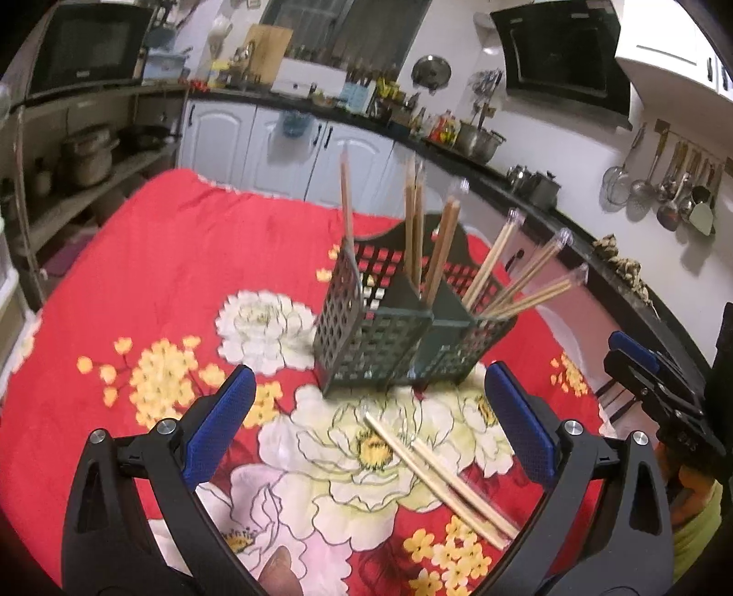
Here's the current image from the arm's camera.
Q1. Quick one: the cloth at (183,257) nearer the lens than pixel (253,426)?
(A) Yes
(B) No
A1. (B) No

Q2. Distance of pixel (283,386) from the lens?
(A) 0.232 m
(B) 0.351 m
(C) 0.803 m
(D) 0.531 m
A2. (A) 0.232 m

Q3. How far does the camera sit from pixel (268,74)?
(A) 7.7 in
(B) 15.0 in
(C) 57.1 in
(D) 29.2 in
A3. (C) 57.1 in

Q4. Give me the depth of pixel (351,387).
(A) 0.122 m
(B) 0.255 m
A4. (B) 0.255 m

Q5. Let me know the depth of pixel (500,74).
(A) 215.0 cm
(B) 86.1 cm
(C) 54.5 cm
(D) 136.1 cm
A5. (D) 136.1 cm

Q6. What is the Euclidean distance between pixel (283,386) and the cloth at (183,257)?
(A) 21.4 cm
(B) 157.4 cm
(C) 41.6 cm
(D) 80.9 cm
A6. (A) 21.4 cm

